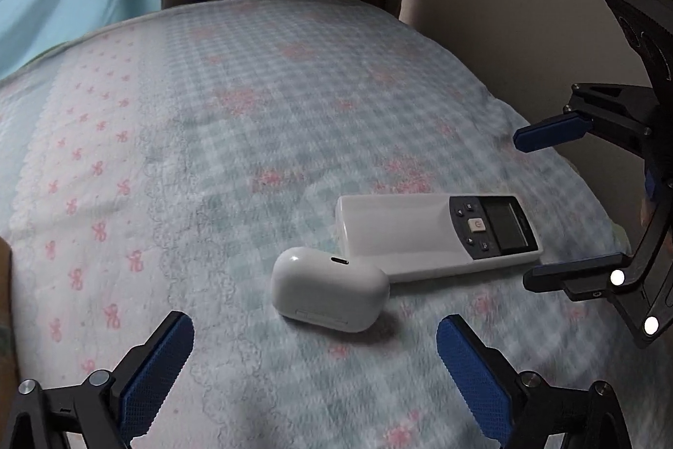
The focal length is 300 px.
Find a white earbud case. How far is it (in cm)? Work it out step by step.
Location: (330, 292)
Endpoints: (272, 276), (383, 305)
Apparent span = sqrt((383 - 272)^2 + (305 - 276)^2) = 115 px
Physical span: about 5.6 cm
Depth = focal length * physical span / apparent span = 300 * 5.6 / 115 = 14.6 cm
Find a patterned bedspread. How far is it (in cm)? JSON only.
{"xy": [229, 138], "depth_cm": 22.1}
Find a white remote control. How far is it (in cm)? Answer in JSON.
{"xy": [434, 235], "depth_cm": 17.5}
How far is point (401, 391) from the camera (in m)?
0.141
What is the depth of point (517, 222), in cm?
19.0
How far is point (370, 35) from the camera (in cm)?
37.2
